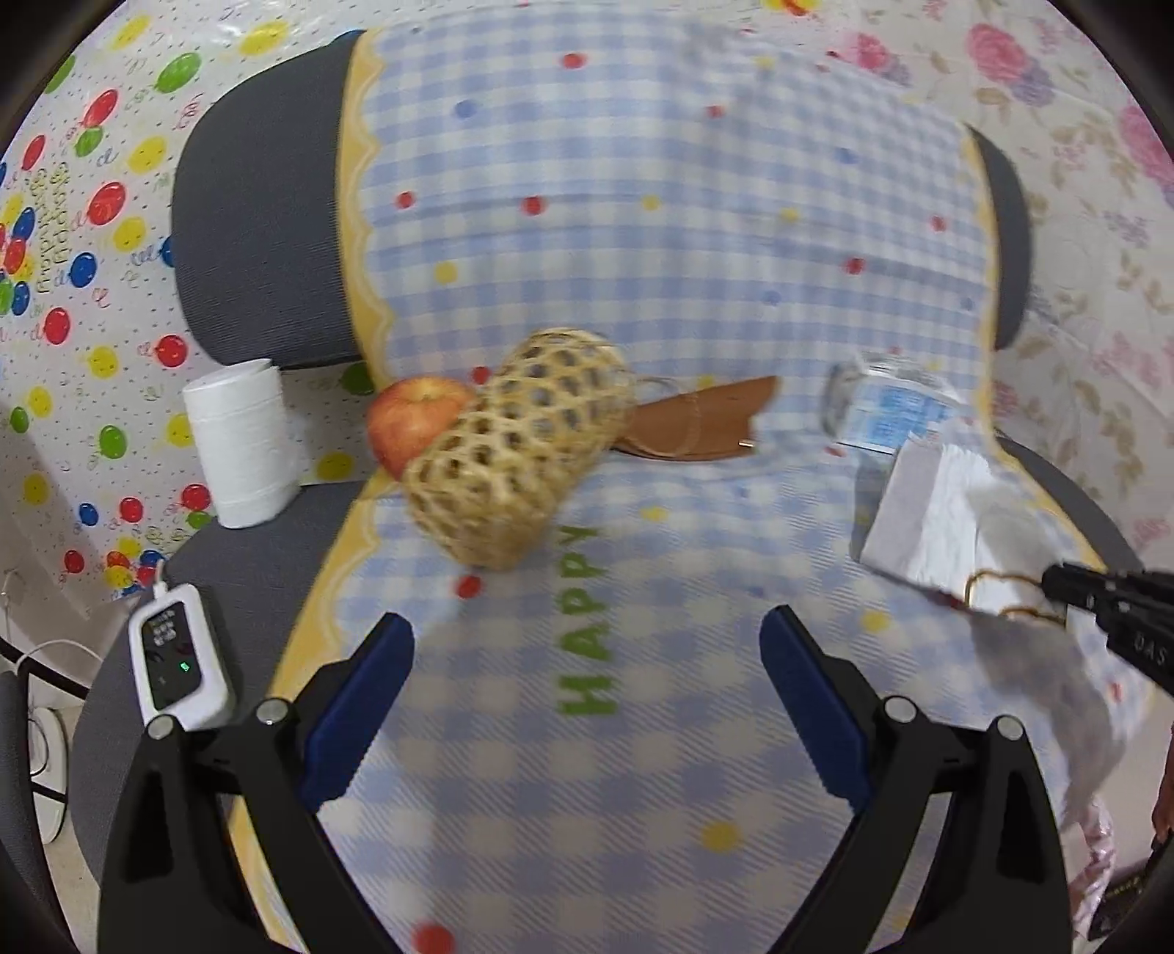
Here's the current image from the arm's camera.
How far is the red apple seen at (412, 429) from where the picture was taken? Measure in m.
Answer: The camera is 0.256 m from the red apple seen at (412, 429).
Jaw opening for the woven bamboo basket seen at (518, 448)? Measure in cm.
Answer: That'd be about 7.0 cm.
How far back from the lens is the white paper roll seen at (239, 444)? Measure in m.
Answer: That's 0.228 m.
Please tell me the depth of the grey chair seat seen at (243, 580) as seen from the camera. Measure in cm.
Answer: 21.6 cm or so.
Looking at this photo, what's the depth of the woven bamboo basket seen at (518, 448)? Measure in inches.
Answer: Looks like 8.1 in.
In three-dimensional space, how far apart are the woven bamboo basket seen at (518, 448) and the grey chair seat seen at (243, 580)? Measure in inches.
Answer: About 7.7 in apart.
